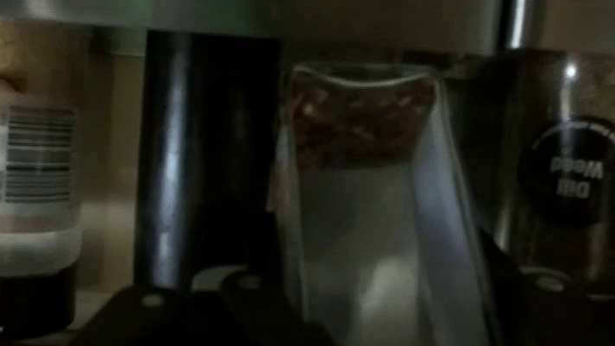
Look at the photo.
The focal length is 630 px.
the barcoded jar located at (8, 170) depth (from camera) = 16.1 centimeters
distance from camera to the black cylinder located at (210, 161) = 16.5 centimeters
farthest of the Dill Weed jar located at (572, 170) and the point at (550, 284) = the Dill Weed jar located at (572, 170)
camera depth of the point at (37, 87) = 16.2 centimeters
